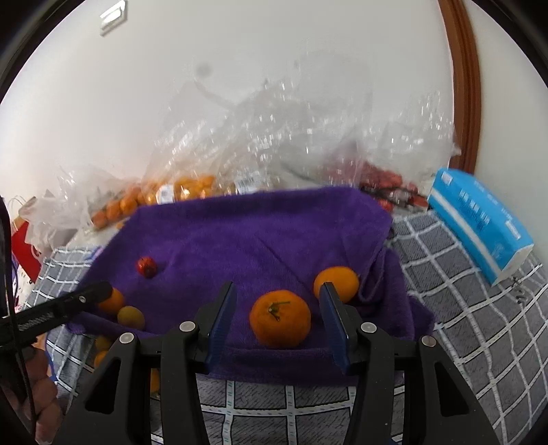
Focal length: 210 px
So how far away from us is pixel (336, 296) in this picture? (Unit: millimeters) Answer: 98 millimeters or so.
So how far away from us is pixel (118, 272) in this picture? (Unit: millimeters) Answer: 214 millimeters or so.
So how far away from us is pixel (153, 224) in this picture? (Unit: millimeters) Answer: 277 millimeters or so.
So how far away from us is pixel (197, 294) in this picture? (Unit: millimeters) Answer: 188 millimeters or so.
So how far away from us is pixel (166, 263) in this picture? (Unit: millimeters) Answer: 227 millimeters or so.
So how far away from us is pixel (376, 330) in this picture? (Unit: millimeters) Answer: 71 millimeters or so.
